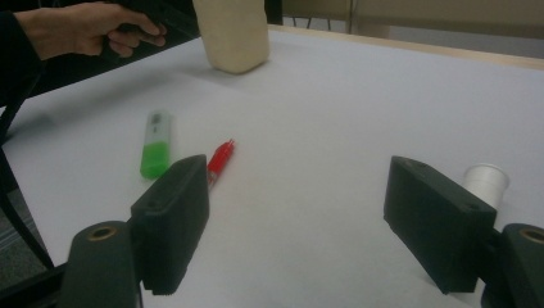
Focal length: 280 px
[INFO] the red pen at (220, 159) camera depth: 257 millimetres
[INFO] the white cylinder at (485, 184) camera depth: 182 millimetres
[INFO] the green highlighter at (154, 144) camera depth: 277 millimetres
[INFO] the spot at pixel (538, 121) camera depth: 265 millimetres
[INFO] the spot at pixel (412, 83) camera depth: 349 millimetres
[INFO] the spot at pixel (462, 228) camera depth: 68 millimetres
